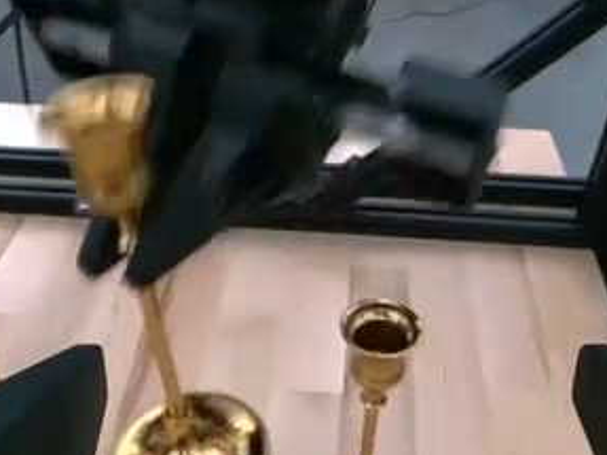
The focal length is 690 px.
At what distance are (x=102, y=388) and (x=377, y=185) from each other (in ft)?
1.510

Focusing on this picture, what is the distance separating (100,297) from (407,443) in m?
0.248

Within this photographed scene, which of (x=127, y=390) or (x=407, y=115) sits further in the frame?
(x=127, y=390)

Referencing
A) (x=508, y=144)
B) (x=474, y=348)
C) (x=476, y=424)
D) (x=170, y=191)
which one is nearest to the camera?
(x=170, y=191)

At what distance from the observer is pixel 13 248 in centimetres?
55.0

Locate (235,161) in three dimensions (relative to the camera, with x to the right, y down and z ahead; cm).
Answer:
(-2.1, -2.0, 21.6)

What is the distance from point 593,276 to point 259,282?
26.0 cm

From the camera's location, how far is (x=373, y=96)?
8.76 inches

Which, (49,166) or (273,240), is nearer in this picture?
(273,240)

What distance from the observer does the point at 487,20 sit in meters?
3.225

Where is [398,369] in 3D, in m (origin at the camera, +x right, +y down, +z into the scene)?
(0.038, 0.056, 0.270)

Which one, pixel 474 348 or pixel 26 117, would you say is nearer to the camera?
pixel 474 348

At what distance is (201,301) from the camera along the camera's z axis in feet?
1.662

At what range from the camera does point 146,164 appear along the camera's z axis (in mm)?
212

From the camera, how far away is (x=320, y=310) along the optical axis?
0.501 meters

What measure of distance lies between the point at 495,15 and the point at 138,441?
10.617ft

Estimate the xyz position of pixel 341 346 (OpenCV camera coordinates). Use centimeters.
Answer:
(2.6, 8.3, 47.4)

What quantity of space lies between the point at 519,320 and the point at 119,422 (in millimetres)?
287

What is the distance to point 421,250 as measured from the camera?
21.91 inches

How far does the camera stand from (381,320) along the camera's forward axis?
0.917 ft

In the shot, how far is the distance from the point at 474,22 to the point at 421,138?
3.225m

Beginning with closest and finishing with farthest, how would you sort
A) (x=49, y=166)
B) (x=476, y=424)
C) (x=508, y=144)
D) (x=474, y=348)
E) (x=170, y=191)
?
(x=170, y=191), (x=476, y=424), (x=474, y=348), (x=49, y=166), (x=508, y=144)

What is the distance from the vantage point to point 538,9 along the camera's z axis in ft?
10.986
